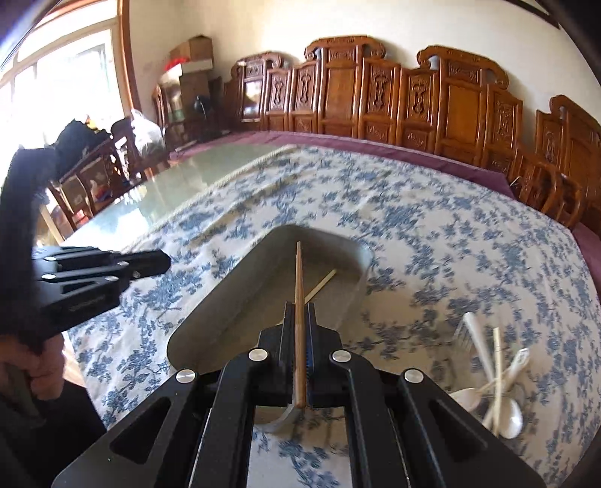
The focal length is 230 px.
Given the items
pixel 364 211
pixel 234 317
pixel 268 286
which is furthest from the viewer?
pixel 364 211

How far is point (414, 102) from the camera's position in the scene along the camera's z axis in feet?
3.00

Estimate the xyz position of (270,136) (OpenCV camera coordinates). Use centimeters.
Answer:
(-18.3, -74.8, 134.1)

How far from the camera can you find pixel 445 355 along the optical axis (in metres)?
0.19

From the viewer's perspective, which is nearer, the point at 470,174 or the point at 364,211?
the point at 364,211

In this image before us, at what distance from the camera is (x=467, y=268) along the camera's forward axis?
0.27 m

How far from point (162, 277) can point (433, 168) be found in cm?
99.9

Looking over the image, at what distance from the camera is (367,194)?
437 mm

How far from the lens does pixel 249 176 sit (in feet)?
1.81

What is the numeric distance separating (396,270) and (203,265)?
0.876 ft

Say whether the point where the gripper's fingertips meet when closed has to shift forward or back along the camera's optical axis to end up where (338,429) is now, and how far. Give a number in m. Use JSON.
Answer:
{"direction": "forward", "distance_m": 0.024}

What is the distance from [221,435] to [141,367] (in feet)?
0.79

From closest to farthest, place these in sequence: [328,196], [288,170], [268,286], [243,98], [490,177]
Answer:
1. [268,286]
2. [328,196]
3. [288,170]
4. [490,177]
5. [243,98]

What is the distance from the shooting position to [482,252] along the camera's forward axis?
0.29m

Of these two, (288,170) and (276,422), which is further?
(288,170)

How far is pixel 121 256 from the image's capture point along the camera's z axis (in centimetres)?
14.5

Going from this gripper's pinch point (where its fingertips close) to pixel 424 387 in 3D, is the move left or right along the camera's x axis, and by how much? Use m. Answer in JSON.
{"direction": "right", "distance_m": 0.040}

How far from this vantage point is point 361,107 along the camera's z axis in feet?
3.57

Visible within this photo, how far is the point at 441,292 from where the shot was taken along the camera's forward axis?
0.812 feet

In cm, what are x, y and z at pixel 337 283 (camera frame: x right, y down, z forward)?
(4.5, 3.6, 27.2)

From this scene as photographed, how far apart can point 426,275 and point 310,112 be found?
53.47 inches

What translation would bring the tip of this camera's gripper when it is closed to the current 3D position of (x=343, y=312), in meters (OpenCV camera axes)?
(0.047, 0.028, 0.114)

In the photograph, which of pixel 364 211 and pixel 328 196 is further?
pixel 328 196

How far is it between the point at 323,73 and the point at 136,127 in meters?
1.52

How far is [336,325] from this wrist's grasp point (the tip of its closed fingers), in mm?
92

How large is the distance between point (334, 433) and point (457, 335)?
0.17m

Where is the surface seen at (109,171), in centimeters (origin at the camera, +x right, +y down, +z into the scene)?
(-97.7, -42.0, 83.3)
